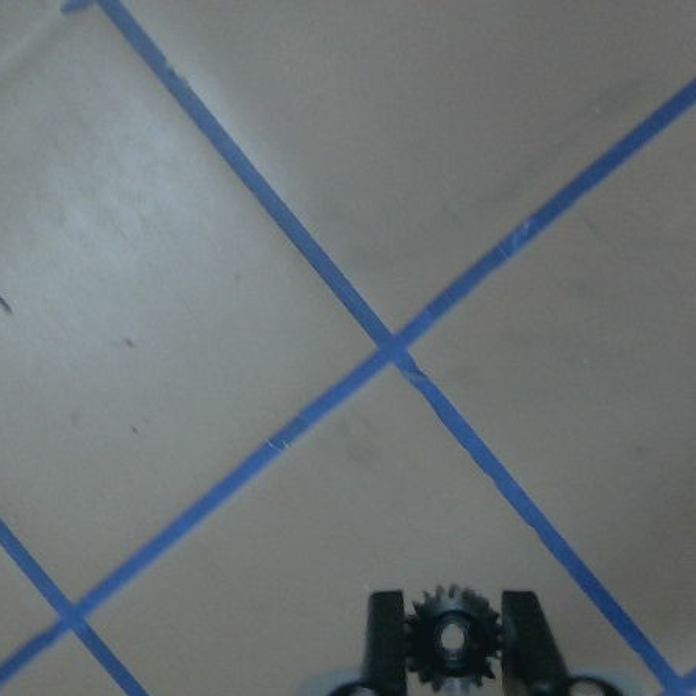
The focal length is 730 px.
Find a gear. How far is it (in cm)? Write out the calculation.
Pixel: (452, 629)
Endpoints: (454, 585), (454, 690)
Apparent size = 690 - 585 = 105 px
True size ≈ 2.2 cm
Distance from the camera = focal length × true size / apparent size = 730 × 2.2 / 105 = 15.3 cm
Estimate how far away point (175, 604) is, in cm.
40.8
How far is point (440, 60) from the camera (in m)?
0.37
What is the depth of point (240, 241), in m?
0.39
